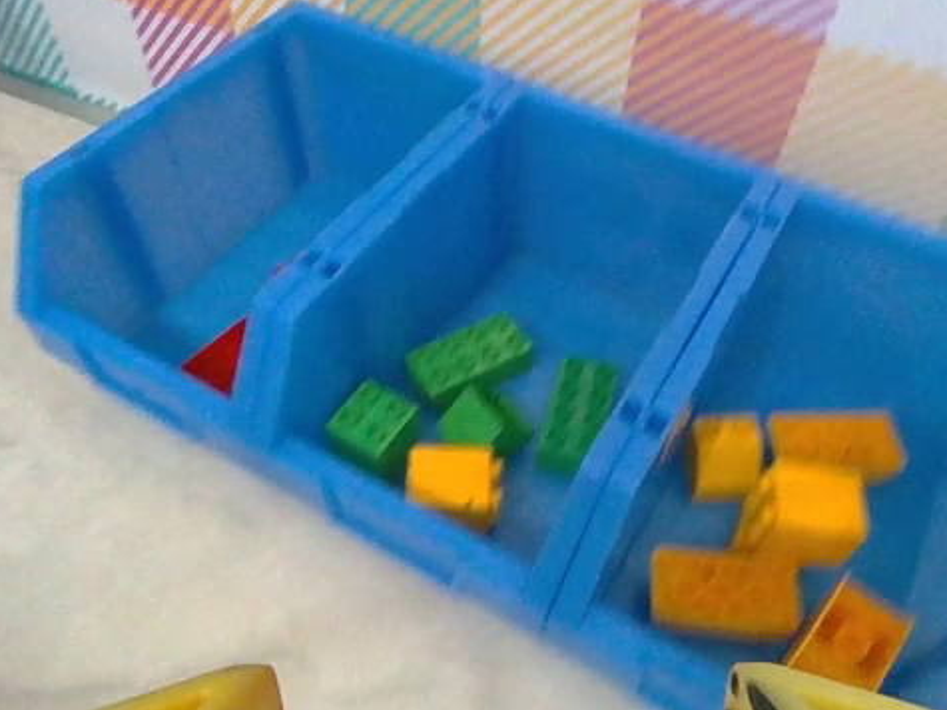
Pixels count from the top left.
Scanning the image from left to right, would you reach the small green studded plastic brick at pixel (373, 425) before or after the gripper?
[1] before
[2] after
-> 1
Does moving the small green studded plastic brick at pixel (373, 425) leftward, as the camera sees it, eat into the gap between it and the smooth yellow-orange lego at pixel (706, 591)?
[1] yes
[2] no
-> 2
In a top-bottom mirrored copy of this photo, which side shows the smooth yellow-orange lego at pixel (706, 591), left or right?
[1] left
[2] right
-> 2
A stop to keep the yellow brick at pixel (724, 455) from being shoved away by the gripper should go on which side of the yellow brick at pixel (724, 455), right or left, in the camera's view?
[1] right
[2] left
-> 1
